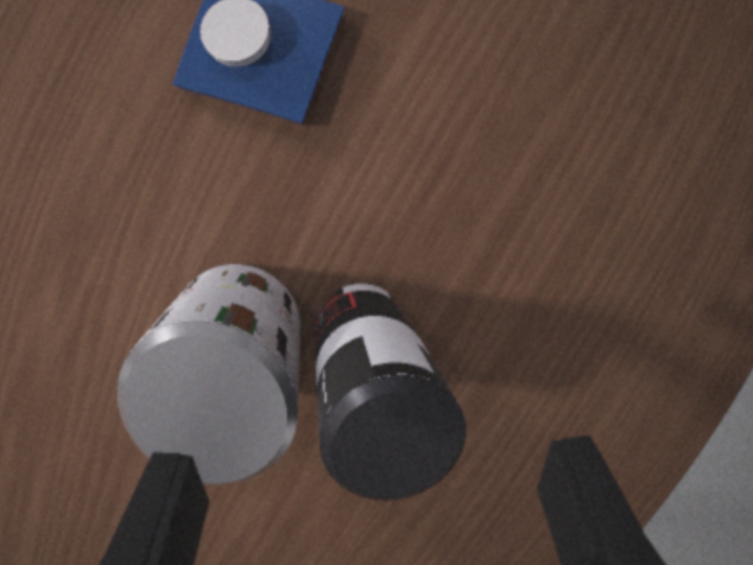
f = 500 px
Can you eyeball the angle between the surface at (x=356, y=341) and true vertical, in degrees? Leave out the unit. 0
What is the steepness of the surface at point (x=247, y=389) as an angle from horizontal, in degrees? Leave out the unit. 0
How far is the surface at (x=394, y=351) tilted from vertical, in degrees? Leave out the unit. 0
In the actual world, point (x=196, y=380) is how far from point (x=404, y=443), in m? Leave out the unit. 0.08
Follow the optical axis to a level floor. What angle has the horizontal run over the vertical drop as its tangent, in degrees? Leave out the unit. 16
